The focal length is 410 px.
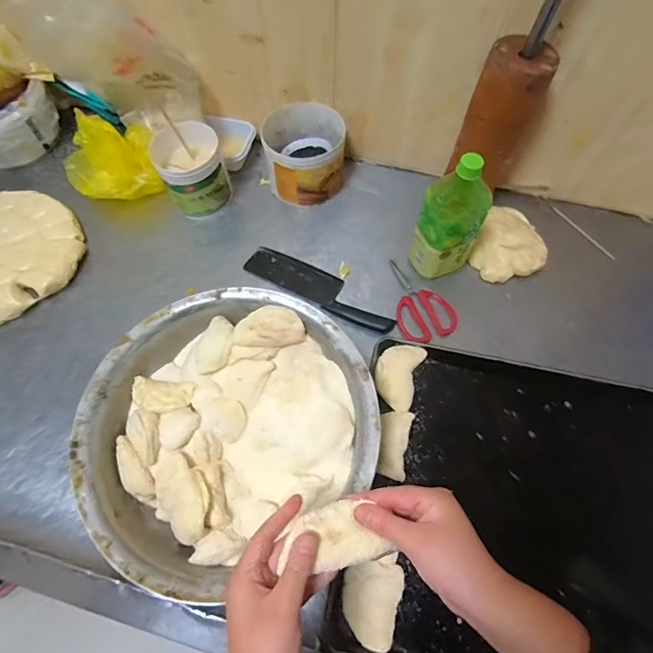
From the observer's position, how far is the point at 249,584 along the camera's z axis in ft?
1.06

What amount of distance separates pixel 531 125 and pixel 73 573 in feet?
2.96

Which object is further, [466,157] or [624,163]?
[624,163]

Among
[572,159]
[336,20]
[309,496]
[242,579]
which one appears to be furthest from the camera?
[572,159]

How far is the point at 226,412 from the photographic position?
1.810ft

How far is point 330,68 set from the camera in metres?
0.69

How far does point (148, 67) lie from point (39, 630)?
171.7 centimetres

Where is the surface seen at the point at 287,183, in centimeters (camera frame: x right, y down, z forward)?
(-7.1, -25.9, 74.7)

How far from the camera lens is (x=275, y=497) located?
520 mm

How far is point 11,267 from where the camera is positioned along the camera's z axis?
0.71m

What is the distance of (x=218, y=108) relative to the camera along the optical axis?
2.694ft

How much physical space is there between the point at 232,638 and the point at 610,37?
80.5cm

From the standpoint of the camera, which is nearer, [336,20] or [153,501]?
[153,501]

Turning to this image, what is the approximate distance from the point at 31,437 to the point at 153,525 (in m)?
0.26

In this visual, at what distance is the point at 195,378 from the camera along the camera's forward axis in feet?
1.90

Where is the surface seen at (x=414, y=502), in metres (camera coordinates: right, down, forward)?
(0.076, 0.152, 0.356)

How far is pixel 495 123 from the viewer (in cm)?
59.8

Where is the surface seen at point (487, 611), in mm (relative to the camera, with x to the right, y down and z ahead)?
(122, 215, 310)

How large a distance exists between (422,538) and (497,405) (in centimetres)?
33.8

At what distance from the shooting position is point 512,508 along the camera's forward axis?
547 mm

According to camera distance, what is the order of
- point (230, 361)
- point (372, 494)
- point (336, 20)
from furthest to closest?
point (336, 20) → point (230, 361) → point (372, 494)

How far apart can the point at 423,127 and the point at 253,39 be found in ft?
1.07

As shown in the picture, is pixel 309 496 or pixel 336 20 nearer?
pixel 309 496
